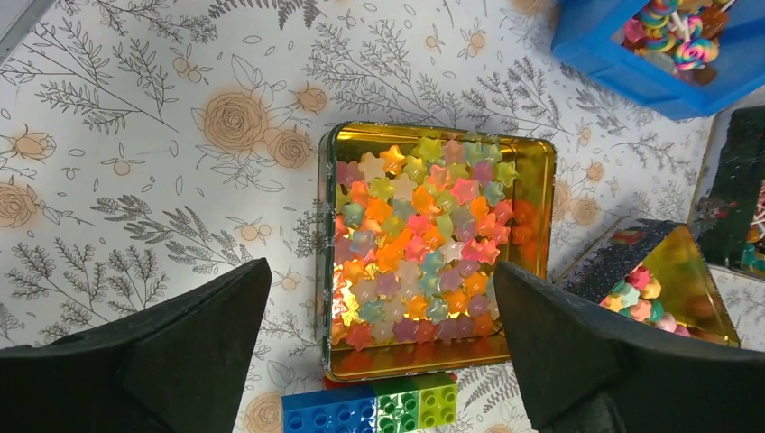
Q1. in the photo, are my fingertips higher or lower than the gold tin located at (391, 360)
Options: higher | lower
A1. higher

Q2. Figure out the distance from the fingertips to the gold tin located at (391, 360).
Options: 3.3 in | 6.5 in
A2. 6.5 in

